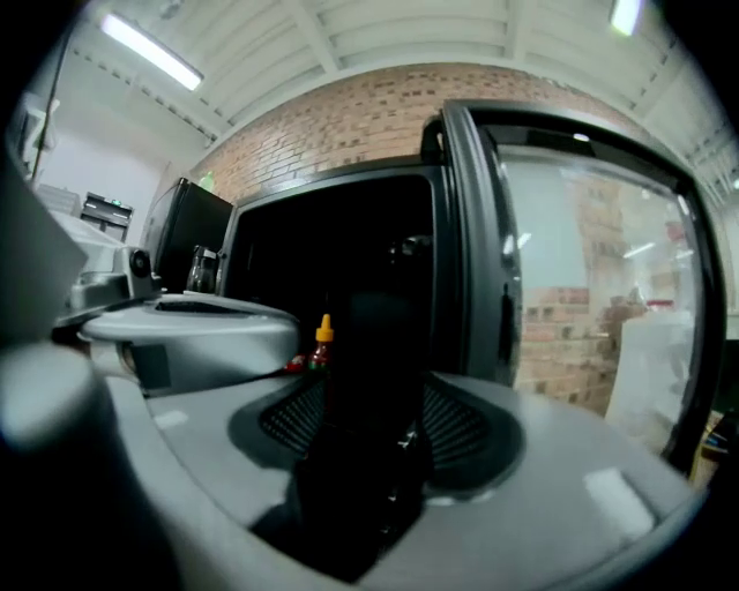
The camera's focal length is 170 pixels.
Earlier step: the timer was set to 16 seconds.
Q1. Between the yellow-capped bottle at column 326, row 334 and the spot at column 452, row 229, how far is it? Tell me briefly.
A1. 9.8 inches

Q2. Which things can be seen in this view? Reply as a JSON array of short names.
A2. ["brick wall", "ceiling lights", "open dark box-shaped appliance", "door with a clear panel", "bottle with a yellow cap", "glass coffee pot", "black cabinet", "grey gripper parts"]

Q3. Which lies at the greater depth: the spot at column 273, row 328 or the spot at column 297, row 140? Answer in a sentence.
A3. The spot at column 297, row 140 sits farther back.

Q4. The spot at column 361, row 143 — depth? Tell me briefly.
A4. Depth: 25.4 inches.

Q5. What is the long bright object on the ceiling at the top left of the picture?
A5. It is a ceiling light.

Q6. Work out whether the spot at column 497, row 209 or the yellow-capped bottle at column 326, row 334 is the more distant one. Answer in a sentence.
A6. The yellow-capped bottle at column 326, row 334 is further away.

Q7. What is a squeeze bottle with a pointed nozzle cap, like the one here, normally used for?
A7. It is normally used for holding and squeezing out sauce.

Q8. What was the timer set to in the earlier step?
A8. 16 seconds

